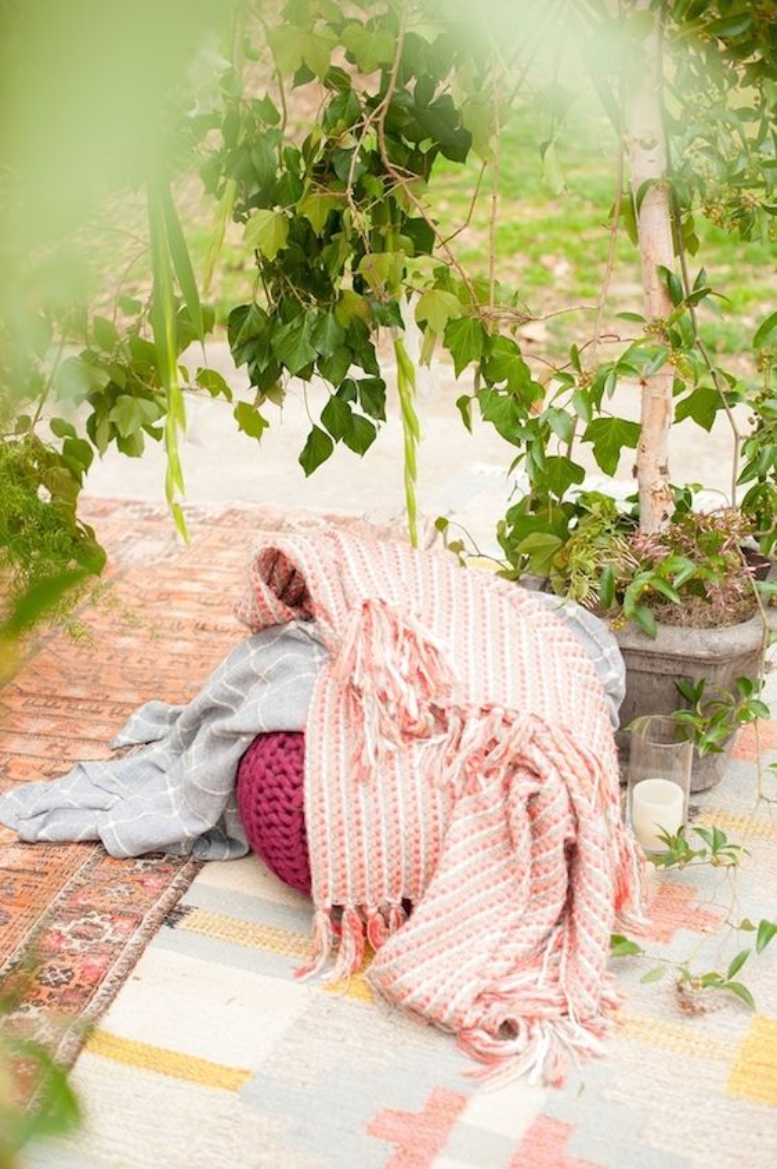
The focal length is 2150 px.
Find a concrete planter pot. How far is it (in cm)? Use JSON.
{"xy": [690, 667], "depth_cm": 311.9}
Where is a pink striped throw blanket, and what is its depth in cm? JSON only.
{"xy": [458, 796], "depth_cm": 281.1}
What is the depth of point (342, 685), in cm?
291.5
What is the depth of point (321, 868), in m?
2.818
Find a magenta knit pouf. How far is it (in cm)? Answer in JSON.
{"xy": [275, 804], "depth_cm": 288.7}
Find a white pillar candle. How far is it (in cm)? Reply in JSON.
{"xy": [656, 811], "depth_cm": 297.9}
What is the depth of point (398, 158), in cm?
314.8
